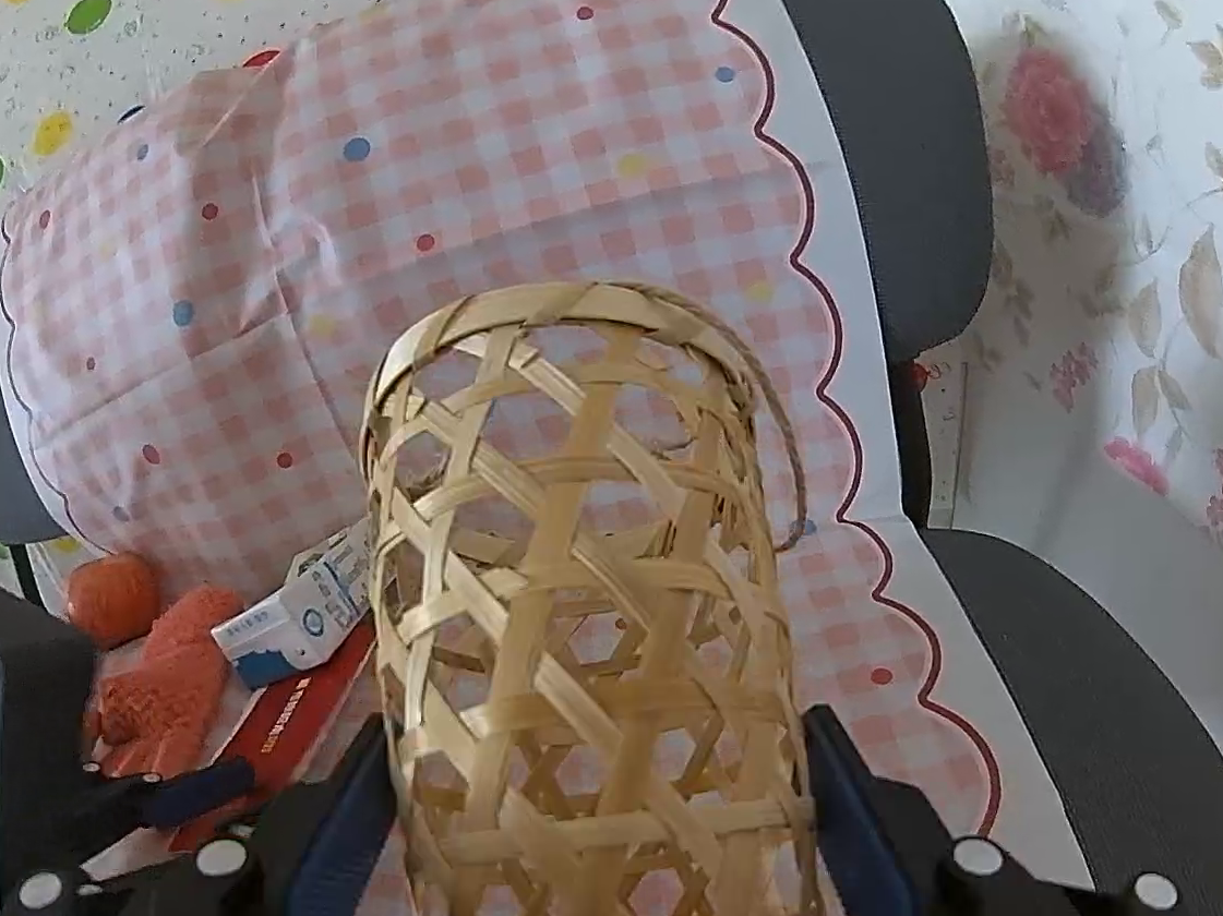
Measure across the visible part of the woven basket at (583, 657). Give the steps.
Actual size ≈ 6.2 cm
Opposite edges: (389, 729), (792, 699)
Apparent size = √((792 − 389)² + (729 − 699)²) = 404 px
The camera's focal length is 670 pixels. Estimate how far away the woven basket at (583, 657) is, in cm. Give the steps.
Distance from the camera = focal length × actual size ÷ apparent size = 670 × 6.2 ÷ 404 = 10.3 cm
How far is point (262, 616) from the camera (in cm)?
30.5
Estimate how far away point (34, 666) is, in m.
0.103
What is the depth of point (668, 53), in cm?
27.0
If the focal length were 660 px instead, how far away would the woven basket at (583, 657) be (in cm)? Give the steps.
Distance from the camera = focal length × actual size ÷ apparent size = 660 × 6.2 ÷ 404 = 10.1 cm
